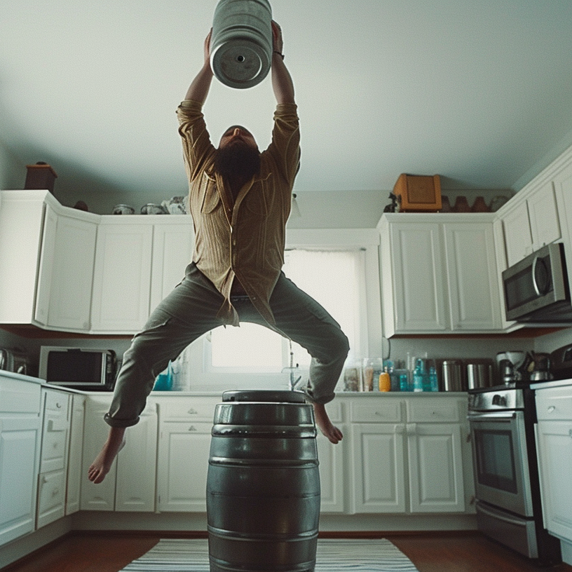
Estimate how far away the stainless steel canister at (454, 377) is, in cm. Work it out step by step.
Endpoints: (453, 359), (453, 391)
Physical size ≈ 25.0 cm
Size in pixels = 391 - 359 = 32 px
Focal length ≈ 570 px
Distance = focal length · physical size / size in pixels = 570 · 25.0 / 32 = 445.3 cm
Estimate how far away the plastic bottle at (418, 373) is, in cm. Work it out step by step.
Endpoints: (419, 358), (419, 391)
Physical size ≈ 25.8 cm
Size in pixels = 391 - 358 = 33 px
Distance = focal length · physical size / size in pixels = 570 · 25.8 / 33 = 445.6 cm
